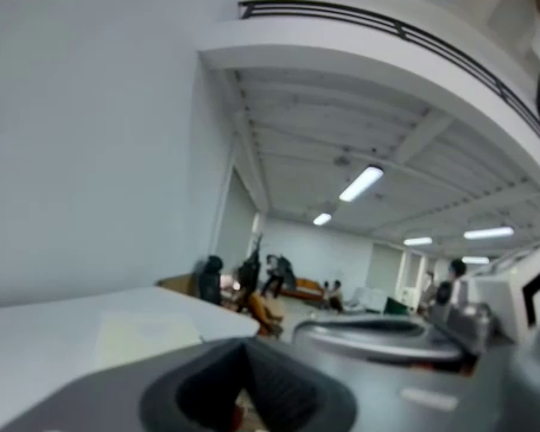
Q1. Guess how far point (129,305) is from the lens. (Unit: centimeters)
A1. ~48.3 cm.

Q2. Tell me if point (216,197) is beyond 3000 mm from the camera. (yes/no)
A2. No.

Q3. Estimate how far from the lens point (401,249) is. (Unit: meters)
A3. ~6.006 m.

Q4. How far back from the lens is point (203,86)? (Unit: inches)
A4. ~48.7 in.

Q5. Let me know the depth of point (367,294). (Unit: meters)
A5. ~5.225 m.

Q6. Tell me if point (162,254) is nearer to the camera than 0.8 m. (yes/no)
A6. No.

